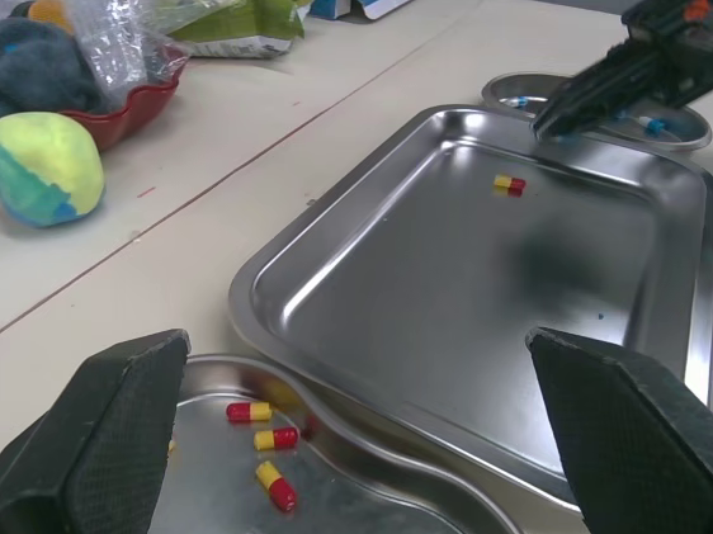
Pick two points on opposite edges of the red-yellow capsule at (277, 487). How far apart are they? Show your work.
Real span ≈ 2.1 cm
Edge pixels: (260, 464), (292, 508)
Apparent span = √((292 - 260)² + (508 - 464)²) = 54 px
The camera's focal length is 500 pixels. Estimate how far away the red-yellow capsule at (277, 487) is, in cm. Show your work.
Distance = focal length · real span / apparent span = 500 · 2.1 / 54 = 19.4 cm
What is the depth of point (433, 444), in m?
0.19
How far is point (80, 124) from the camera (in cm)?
30.2
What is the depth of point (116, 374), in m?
0.07
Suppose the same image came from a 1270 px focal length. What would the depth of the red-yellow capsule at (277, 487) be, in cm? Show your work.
Distance = focal length · real span / apparent span = 1270 · 2.1 / 54 = 49.4 cm
